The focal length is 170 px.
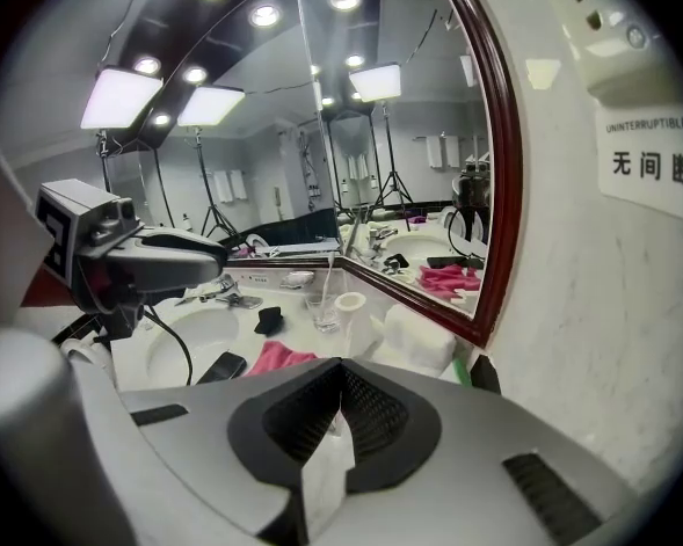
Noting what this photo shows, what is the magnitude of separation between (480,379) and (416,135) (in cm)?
232.0

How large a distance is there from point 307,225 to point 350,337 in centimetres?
229.2

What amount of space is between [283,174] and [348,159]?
0.87 m

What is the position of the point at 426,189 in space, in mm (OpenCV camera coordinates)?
(1007, -996, 1835)

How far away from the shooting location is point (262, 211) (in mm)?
2167

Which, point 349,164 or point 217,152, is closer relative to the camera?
point 217,152

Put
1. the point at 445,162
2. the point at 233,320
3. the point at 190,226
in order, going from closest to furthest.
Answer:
the point at 233,320 → the point at 190,226 → the point at 445,162

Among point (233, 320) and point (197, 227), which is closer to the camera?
point (233, 320)

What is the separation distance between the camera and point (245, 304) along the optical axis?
1.942ft

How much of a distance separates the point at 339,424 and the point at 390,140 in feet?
5.31

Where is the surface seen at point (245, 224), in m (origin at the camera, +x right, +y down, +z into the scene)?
(-1.225, -0.616, 2.017)

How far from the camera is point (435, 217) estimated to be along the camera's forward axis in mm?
1803

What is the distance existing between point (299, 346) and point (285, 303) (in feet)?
0.70

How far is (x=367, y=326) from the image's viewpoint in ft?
1.09

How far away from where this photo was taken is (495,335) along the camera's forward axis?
0.543 ft

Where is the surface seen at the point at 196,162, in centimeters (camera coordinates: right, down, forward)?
(-150.9, -113.5, 132.3)

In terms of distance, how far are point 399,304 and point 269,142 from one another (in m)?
2.38

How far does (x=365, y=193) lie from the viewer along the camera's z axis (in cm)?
218.6

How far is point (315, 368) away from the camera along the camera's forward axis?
9.5 cm

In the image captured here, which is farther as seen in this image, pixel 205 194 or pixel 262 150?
pixel 262 150

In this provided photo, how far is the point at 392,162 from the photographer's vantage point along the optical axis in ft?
3.96

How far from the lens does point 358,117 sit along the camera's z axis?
68.37 inches

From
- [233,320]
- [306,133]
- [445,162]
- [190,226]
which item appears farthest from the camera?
[306,133]
